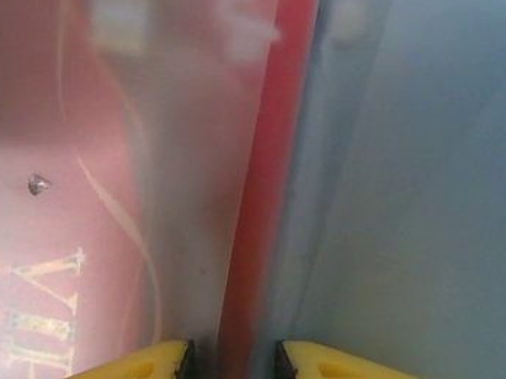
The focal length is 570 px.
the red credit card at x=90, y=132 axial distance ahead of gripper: 0.3 inches
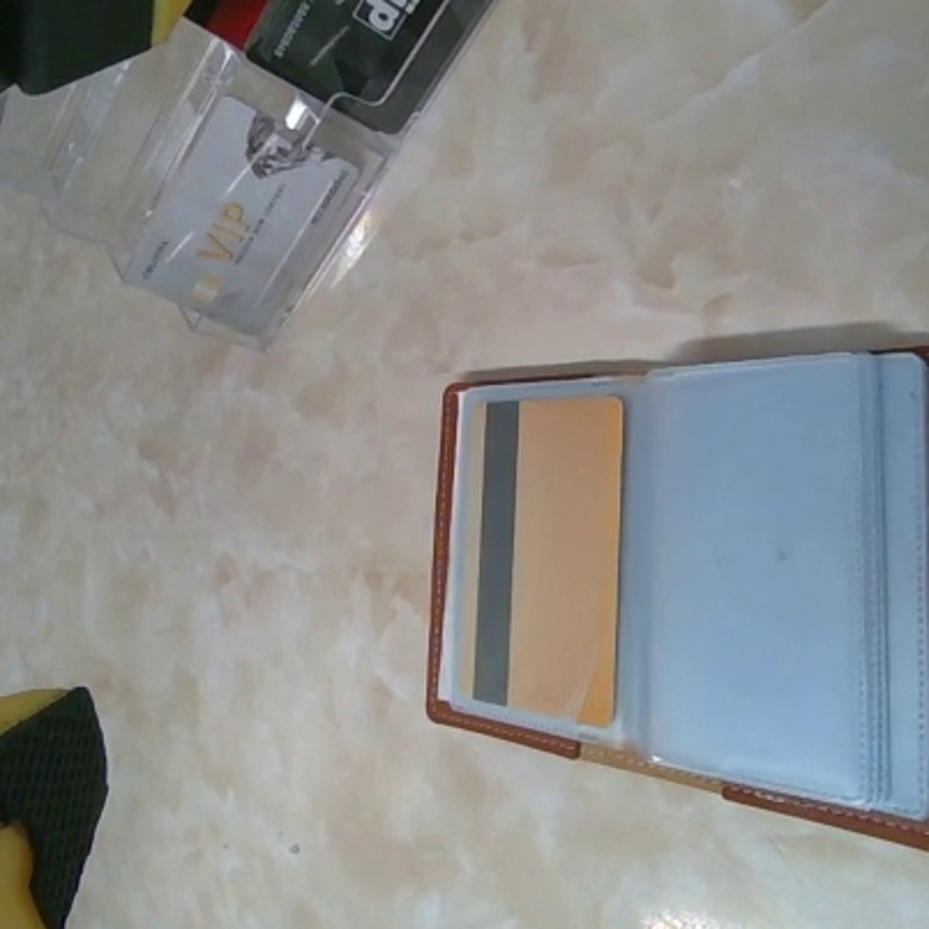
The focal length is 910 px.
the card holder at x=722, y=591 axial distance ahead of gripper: 4.0 inches
